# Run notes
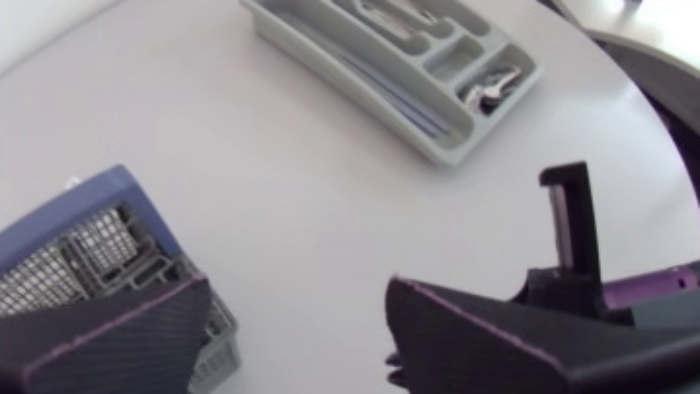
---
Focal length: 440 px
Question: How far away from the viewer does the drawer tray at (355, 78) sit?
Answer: 49 centimeters

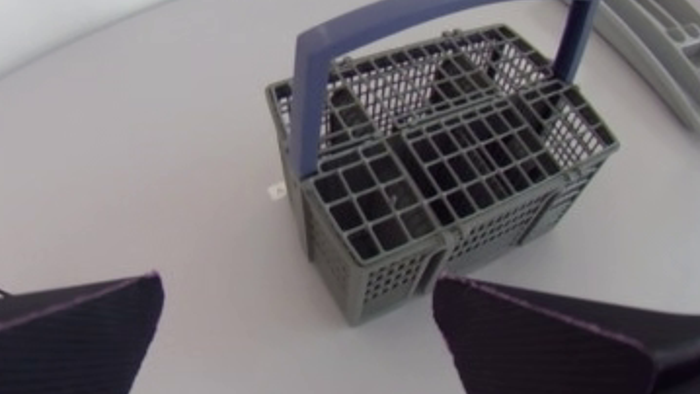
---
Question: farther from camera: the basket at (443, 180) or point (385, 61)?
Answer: point (385, 61)

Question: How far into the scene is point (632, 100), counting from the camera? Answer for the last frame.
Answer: 48 centimeters

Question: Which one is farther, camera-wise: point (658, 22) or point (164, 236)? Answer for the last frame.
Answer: point (658, 22)

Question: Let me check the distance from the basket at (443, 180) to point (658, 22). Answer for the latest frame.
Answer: 66 centimeters

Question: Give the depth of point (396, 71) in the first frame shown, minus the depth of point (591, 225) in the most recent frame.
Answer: 16 centimeters

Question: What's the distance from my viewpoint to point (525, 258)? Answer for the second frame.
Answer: 36 centimeters

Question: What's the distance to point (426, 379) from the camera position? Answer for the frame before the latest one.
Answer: 9 centimeters

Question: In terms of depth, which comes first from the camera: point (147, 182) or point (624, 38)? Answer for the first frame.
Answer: point (147, 182)

